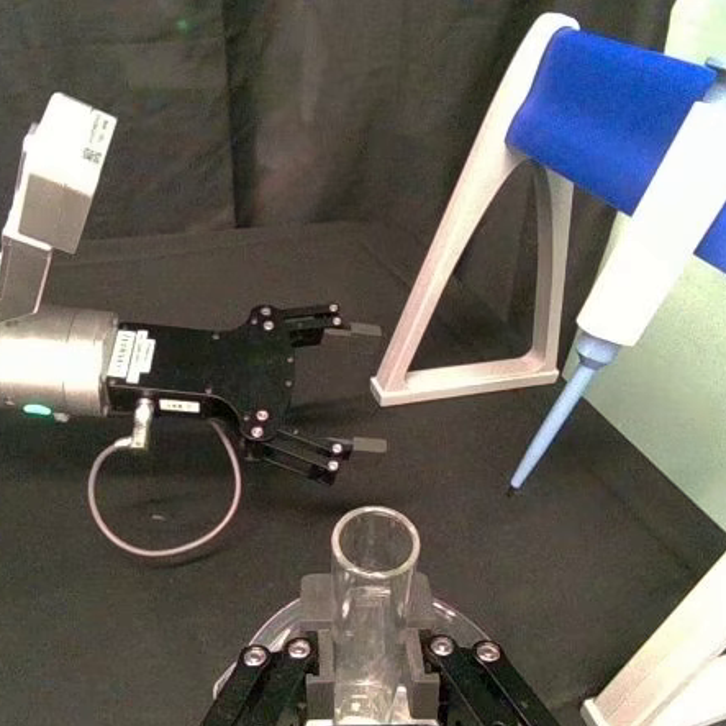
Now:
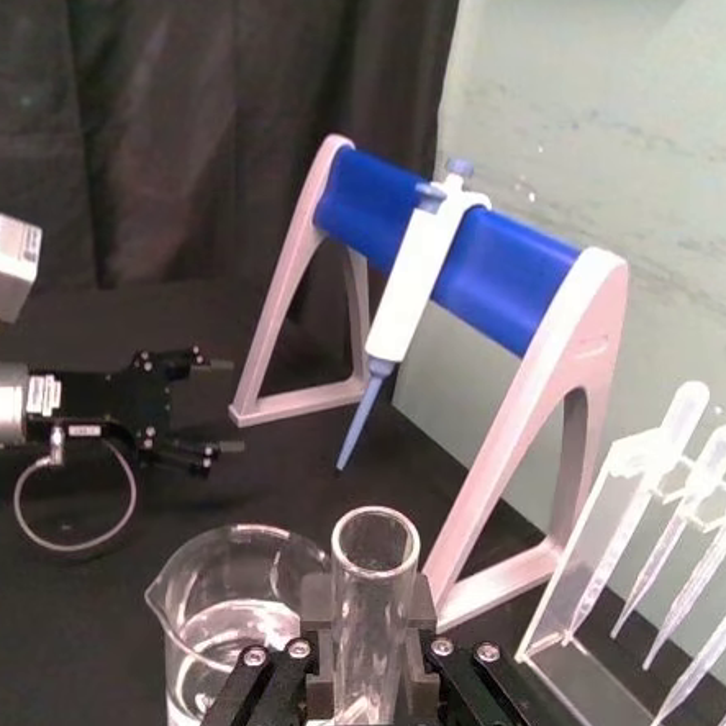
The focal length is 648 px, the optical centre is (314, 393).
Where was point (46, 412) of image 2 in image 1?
[132, 378]
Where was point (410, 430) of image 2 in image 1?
[604, 429]
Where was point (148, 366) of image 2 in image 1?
[268, 325]
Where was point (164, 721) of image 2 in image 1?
out of view
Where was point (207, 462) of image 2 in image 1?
[333, 465]
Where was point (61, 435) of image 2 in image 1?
[149, 409]
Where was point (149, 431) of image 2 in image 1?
[261, 415]
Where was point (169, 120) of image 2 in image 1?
[326, 23]
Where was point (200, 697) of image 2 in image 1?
out of view
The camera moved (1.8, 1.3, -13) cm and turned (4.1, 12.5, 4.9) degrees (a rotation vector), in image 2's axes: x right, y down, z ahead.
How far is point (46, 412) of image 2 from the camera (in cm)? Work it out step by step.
Same point in image 1: (132, 378)
Lens distortion: small
Corrected for the turn = (132, 378) rotated by (-4.1, -12.5, -4.9) degrees = (-32, 449)
Parallax in x = -32 − 46 = -78 px
Pixels from centre = -32 − 314 = -346 px
Depth = (focal length × move right − pixels from centre × move ahead) ÷ parallax = (648 × 1.8 − (-346) × (-13)) ÷ (-78) = (1166.4 − 4498) ÷ (-78) = -3331.6 ÷ (-78) = 42.7 cm
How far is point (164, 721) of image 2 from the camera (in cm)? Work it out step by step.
Same point in image 1: out of view, so can't triangulate
Depth by eye ≈ 37.9 cm
